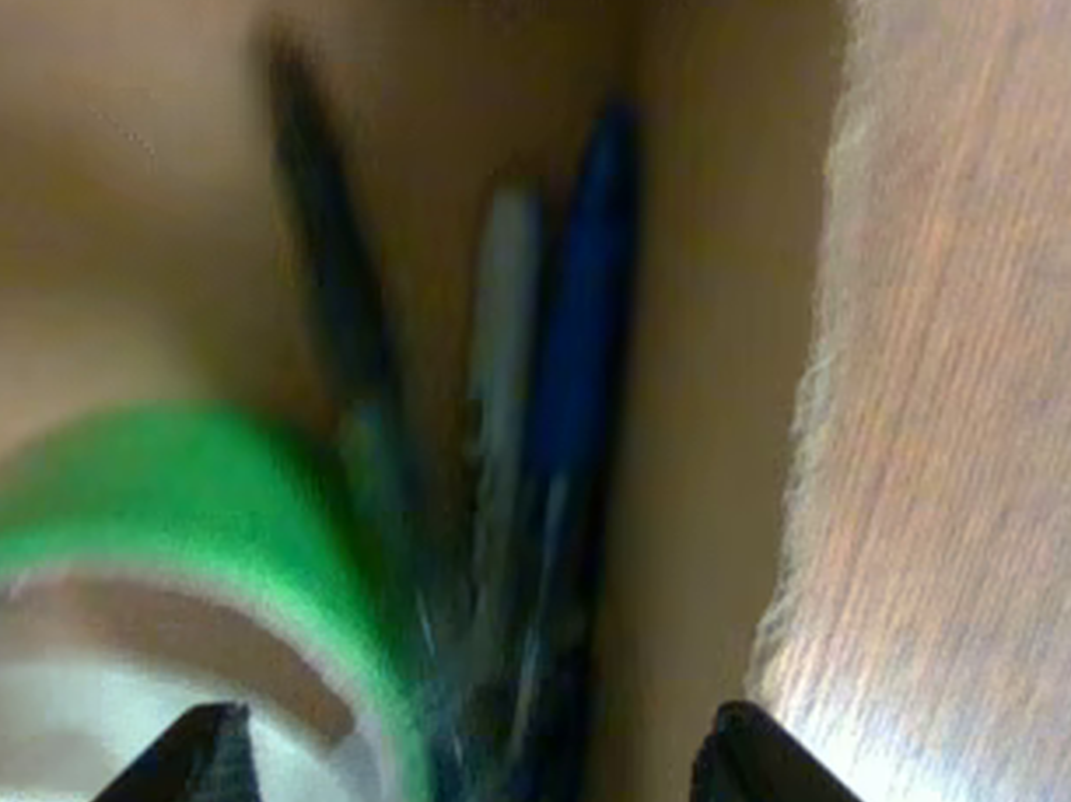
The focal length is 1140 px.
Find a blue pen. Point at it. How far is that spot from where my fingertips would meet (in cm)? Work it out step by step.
Where the fingertips would meet: at (487, 762), depth ≈ 9.5 cm
Blue pen: at (589, 288), depth ≈ 18.5 cm
Ahead = object depth - fingertip depth = 18.5 - 9.5 = 9.0 cm
Right of the fingertips ≈ 1.6 cm
Down from the fingertips ≈ -4.5 cm
Distance = √(ahead² + right² + down²) = √(9.0² + 1.6² + (-4.5)²) = 10.2 cm
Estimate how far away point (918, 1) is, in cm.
18.2
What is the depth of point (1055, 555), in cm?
21.4
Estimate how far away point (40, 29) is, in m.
0.177
